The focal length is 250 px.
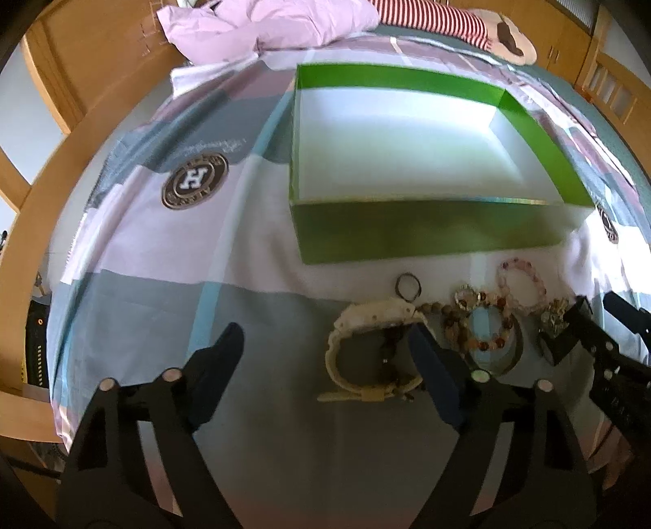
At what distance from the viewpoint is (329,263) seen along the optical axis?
0.606 feet

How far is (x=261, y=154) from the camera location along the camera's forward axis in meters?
0.230

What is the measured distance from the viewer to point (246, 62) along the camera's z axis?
325 mm

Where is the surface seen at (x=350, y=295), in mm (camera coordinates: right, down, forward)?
(18, 25, 174)

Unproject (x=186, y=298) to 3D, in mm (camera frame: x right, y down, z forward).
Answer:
(-109, 31, 174)

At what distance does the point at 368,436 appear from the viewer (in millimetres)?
130

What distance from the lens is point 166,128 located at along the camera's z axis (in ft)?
0.829

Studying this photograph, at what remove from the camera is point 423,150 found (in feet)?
0.792

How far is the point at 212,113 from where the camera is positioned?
0.284 meters

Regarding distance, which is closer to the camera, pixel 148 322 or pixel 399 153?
pixel 148 322

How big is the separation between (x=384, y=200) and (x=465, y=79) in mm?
253

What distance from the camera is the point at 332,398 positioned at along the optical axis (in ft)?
0.460

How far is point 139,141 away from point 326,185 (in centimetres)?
28.9

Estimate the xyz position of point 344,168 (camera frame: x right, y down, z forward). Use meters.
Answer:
(0.018, -0.087, 0.229)

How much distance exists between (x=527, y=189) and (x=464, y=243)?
164mm

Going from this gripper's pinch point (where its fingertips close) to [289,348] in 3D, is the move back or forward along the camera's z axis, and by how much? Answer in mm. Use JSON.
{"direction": "forward", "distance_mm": 27}

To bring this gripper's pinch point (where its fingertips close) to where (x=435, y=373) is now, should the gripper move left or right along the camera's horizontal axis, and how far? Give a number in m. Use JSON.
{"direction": "right", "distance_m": 0.041}

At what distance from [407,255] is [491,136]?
0.252 meters

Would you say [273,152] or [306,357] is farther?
[273,152]

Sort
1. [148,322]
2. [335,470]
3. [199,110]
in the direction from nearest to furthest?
[335,470]
[148,322]
[199,110]

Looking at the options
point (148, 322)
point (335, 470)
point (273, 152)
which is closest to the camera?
point (335, 470)

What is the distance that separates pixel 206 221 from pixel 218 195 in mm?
30

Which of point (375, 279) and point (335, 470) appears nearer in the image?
point (335, 470)

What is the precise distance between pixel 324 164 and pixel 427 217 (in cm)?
13.1

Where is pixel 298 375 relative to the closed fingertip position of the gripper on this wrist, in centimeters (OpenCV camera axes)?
(-1.7, 4.1, 1.9)

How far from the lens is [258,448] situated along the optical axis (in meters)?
0.126

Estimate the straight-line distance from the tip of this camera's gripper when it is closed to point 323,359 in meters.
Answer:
0.039
